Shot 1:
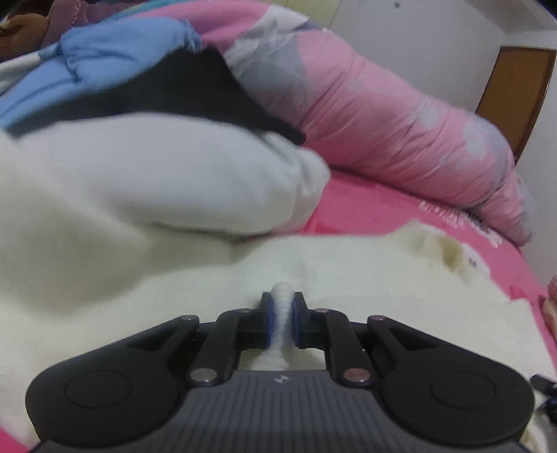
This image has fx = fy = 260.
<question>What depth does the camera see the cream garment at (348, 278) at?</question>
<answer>19.9 centimetres</answer>
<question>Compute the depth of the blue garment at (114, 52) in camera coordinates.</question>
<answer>12.2 centimetres</answer>
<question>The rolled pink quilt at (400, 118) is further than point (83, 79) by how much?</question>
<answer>24.5 centimetres</answer>
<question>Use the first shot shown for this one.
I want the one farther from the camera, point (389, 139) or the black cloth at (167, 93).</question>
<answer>point (389, 139)</answer>
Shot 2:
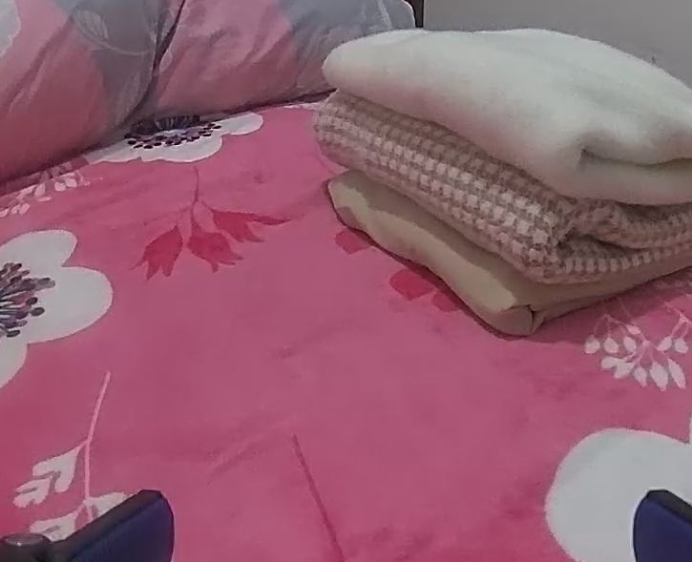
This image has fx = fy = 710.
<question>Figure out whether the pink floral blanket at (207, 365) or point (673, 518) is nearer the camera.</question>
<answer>point (673, 518)</answer>
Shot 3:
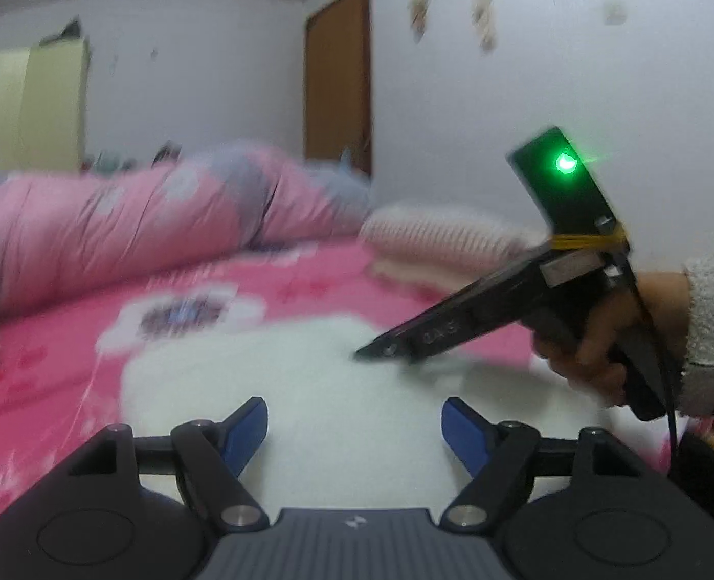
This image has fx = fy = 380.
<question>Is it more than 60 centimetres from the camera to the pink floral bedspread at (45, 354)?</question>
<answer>no</answer>
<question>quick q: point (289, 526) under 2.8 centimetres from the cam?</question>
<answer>no</answer>
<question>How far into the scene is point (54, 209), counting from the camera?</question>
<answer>48.8 centimetres</answer>
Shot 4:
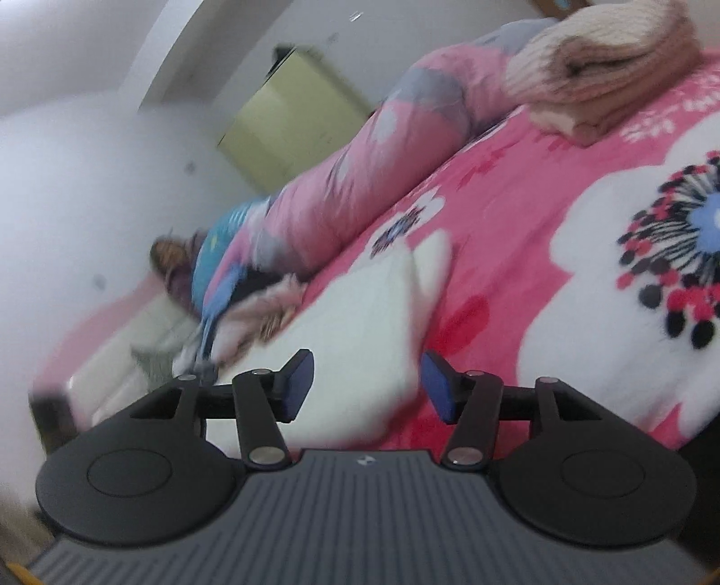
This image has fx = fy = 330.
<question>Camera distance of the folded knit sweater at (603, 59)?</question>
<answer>20.5 centimetres</answer>
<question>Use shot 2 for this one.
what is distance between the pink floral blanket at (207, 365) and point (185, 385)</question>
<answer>2.4 centimetres</answer>
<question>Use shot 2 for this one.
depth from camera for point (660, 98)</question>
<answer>44.5 centimetres</answer>
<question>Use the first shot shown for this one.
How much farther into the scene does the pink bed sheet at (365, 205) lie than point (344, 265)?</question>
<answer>13.7 centimetres</answer>
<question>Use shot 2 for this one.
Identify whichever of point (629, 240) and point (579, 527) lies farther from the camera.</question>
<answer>point (629, 240)</answer>
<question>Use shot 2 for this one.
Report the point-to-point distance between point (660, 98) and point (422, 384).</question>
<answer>25.4 centimetres</answer>
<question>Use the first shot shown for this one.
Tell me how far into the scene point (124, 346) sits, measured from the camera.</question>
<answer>6.7 centimetres</answer>
